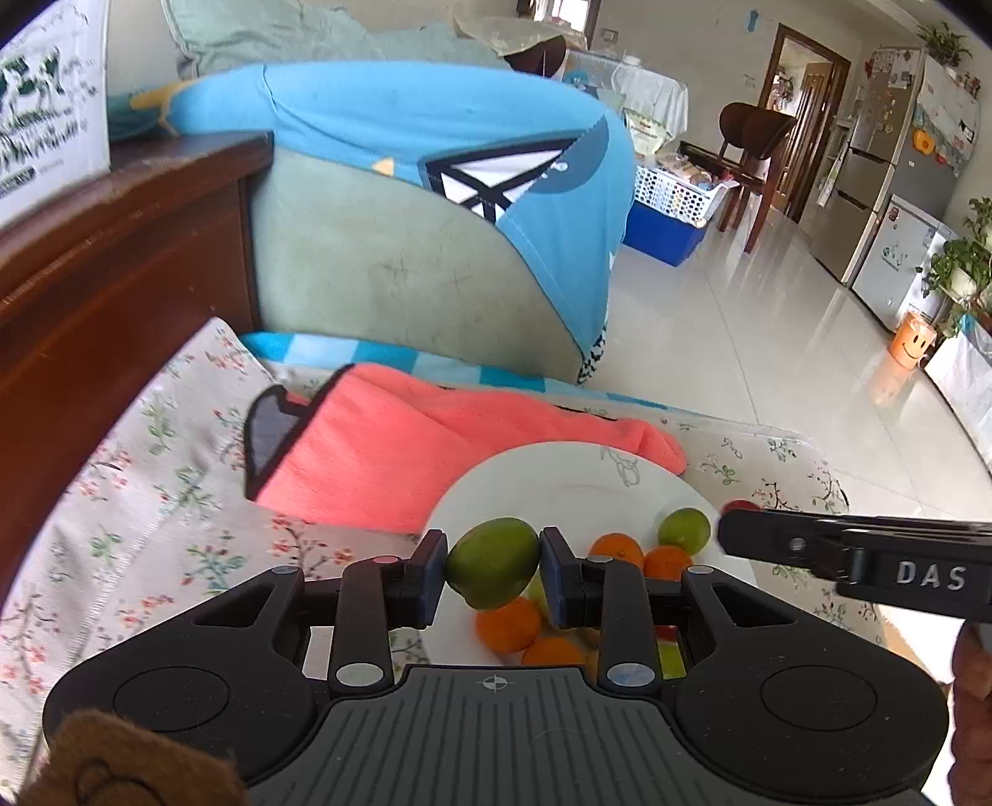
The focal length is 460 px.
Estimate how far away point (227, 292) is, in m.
0.339
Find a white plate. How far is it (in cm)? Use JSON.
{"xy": [590, 491], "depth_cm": 29.1}
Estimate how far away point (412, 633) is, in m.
0.216
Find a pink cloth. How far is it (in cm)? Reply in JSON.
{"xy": [384, 446], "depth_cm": 27.2}
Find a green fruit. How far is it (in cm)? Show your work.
Location: (490, 566)
Endpoints: (460, 594), (531, 527)
Span in pixels = sqrt((531 - 460)**2 + (594 - 527)**2) = 98 px
Real span ~ 3.0 cm
Distance = focal length * real span / span in pixels = 460 * 3.0 / 98 = 14.1 cm
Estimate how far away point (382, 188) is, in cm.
31.7
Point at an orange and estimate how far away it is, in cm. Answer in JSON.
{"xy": [511, 628], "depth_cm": 19.9}
